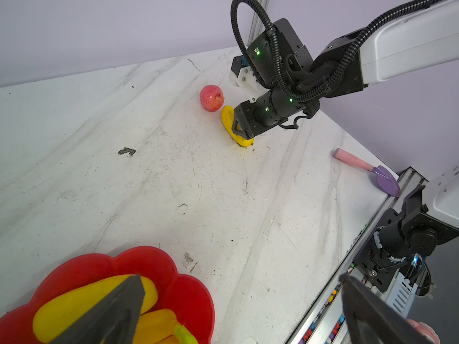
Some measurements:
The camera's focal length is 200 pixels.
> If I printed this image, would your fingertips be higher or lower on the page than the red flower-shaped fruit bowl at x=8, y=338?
higher
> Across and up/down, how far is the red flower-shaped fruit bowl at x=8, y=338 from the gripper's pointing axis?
left: 250 millimetres and down: 153 millimetres
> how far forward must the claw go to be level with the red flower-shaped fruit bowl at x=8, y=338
59 millimetres
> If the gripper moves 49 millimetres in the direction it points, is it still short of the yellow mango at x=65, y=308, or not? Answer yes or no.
yes
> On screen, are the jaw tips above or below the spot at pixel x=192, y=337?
above
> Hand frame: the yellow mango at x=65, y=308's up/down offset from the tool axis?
down: 136 millimetres
